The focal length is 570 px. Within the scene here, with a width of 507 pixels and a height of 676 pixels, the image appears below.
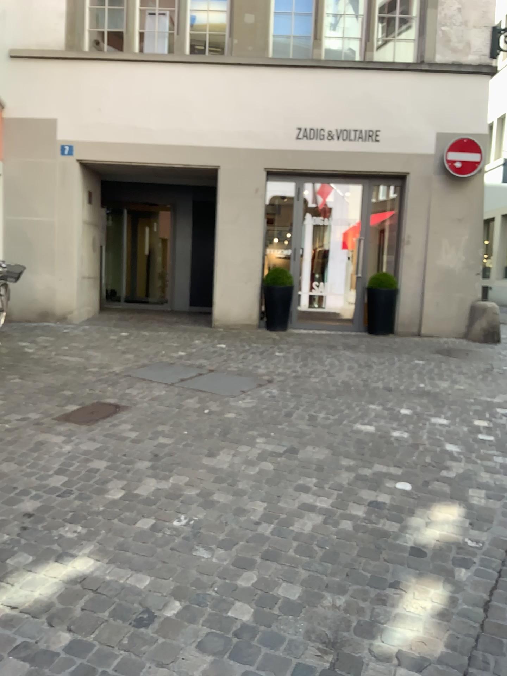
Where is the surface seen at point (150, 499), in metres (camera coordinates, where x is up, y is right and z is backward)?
(-0.85, -0.54, -2.95)

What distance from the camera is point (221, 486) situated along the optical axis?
3145 mm

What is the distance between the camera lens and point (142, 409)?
451cm

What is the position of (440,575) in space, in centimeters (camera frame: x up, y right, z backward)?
(-101, 78, -238)

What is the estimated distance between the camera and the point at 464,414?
4516 mm

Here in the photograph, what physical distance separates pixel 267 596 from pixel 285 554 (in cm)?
31

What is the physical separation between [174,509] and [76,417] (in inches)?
66.3

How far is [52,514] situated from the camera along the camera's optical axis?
9.12 feet

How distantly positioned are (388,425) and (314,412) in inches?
24.1

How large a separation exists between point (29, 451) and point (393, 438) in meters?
2.43

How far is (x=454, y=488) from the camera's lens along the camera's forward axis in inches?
126

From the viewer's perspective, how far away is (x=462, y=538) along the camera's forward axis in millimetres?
2676

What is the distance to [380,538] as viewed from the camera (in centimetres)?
264

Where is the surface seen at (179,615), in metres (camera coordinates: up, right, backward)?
(-1.02, -0.27, -2.07)

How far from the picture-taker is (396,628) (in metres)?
2.03

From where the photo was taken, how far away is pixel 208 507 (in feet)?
9.48

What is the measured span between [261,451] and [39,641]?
194 centimetres
